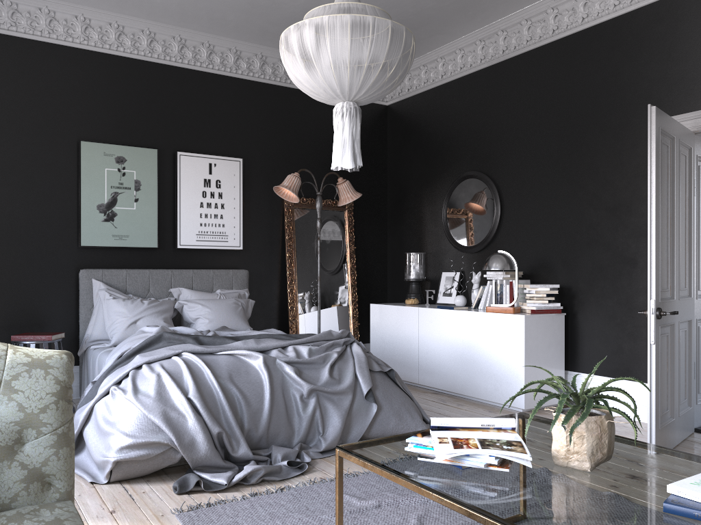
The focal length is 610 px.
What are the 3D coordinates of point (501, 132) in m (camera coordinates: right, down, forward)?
(1.61, -1.52, 6.48)

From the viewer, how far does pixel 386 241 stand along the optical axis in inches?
323

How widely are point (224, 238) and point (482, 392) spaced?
10.8ft

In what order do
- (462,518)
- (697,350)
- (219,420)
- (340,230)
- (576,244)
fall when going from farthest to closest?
1. (340,230)
2. (576,244)
3. (697,350)
4. (219,420)
5. (462,518)

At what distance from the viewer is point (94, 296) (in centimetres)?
597

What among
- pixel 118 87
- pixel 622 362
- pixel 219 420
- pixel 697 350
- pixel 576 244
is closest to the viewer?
pixel 219 420

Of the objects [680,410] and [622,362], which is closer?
[680,410]

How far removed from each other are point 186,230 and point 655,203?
463cm

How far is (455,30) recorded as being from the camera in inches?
260

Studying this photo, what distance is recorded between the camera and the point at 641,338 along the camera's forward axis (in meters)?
5.16

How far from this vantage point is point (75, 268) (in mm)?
6085

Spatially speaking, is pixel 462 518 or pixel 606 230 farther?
pixel 606 230

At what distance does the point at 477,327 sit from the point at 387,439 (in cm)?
353

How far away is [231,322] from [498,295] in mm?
2685

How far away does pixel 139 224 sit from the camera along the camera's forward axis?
251 inches

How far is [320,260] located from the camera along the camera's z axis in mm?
6842

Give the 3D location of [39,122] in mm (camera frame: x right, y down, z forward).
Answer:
(-3028, -1481, 5907)

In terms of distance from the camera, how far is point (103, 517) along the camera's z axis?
10.3ft

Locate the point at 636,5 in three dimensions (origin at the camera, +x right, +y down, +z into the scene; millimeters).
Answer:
(2434, -2293, 5156)

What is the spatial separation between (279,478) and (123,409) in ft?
3.56

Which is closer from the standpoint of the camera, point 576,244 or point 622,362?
point 622,362

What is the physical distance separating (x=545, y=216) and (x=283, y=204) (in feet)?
10.1

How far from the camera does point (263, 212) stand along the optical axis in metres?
7.20
